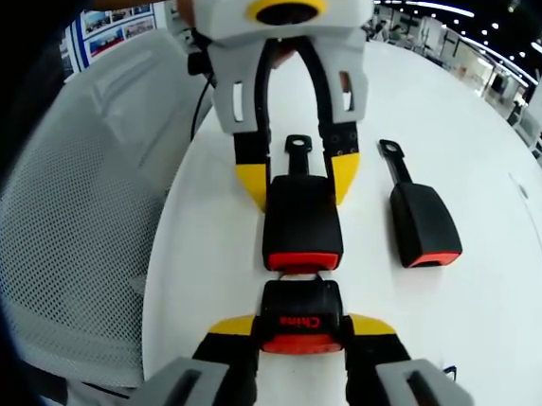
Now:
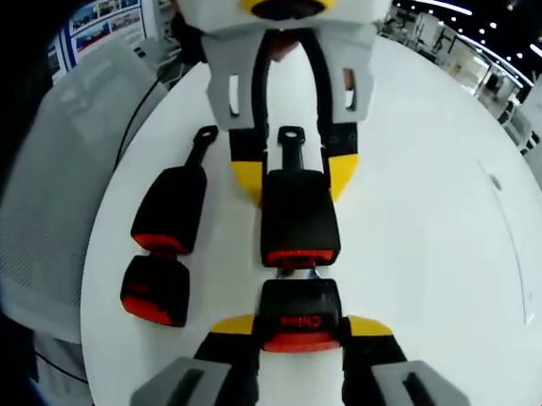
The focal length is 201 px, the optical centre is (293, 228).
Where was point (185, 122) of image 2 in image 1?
hidden
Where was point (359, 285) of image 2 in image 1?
[461, 284]
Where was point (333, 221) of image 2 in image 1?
moved
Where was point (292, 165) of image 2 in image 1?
moved
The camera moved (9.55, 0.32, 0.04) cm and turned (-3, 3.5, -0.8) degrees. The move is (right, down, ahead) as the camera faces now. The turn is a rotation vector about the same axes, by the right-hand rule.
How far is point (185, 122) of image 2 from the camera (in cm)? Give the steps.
Same point in image 1: hidden, so can't triangulate
Depth ≈ 21.7 cm
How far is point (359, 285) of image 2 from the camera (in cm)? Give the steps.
Same point in image 1: (461, 284)
Lens distortion: too large to triangulate
Depth ≈ 14.3 cm
